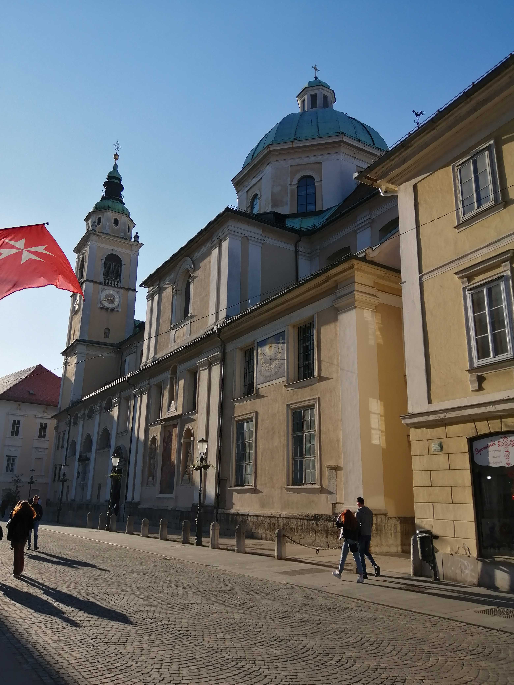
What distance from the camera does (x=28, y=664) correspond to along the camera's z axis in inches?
214

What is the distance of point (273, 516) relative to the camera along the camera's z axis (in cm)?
1916

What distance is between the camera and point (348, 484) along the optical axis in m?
16.3

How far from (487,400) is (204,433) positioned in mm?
15377

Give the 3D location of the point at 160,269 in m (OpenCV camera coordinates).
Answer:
(-5.52, -4.19, 32.59)

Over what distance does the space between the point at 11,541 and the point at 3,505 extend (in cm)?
2530

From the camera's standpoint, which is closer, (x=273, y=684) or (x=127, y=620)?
(x=273, y=684)

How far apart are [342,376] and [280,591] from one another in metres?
8.39

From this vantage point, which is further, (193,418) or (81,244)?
(81,244)

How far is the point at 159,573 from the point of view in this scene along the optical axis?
1188 cm

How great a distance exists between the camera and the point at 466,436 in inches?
441

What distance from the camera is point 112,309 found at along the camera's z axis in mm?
49844

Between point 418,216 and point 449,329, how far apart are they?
3.15 m

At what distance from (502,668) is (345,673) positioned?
165cm

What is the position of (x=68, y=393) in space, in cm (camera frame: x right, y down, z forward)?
(-1586, 431, 4791)

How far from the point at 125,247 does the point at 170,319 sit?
2375cm

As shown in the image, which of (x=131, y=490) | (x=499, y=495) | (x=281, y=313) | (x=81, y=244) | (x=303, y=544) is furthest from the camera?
(x=81, y=244)

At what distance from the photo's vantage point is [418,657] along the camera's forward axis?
606 cm

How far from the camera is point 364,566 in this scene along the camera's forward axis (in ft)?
36.6

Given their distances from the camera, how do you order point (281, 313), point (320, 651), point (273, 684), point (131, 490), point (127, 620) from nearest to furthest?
1. point (273, 684)
2. point (320, 651)
3. point (127, 620)
4. point (281, 313)
5. point (131, 490)

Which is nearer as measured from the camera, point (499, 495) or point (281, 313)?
point (499, 495)

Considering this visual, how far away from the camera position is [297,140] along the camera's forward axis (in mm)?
31469

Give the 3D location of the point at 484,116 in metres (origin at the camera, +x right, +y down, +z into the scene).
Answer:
(4.87, -4.84, 12.19)
